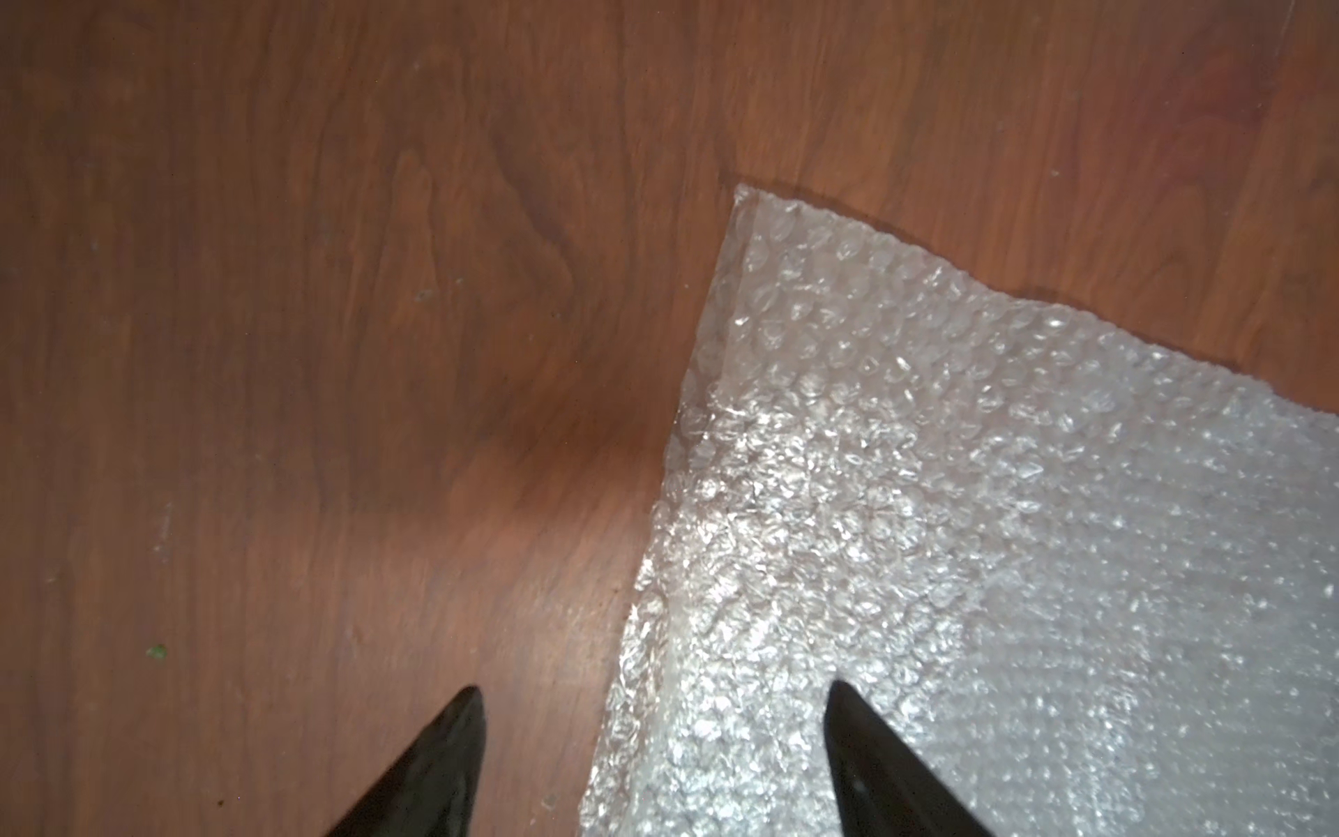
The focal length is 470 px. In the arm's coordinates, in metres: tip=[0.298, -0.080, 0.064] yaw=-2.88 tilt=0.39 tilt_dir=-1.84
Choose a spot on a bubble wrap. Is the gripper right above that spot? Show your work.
Bubble wrap: pixel (983, 510)
Where the gripper would land: (629, 579)
Gap right in the image ≈ 0.123 m
Gap up in the image ≈ 0.014 m
Image right, in the arm's axes = (cos(yaw), sin(yaw)) = (cos(-2.88), sin(-2.88)) = (-0.966, -0.259)
Image up, in the arm's axes = (-sin(yaw), cos(yaw)) = (0.259, -0.966)
Move = gap right · image right + gap up · image up = 0.123 · (-0.966, -0.259) + 0.014 · (0.259, -0.966) = (-0.115, -0.045) m
Goal = tip + move = (0.298, -0.080) + (-0.115, -0.045) = (0.183, -0.125) m
Length of the move = √((-0.115)² + (-0.045)²) = 0.123 m
Lined up (within 0.02 m)? 0.123 ≥ 0.02, so no
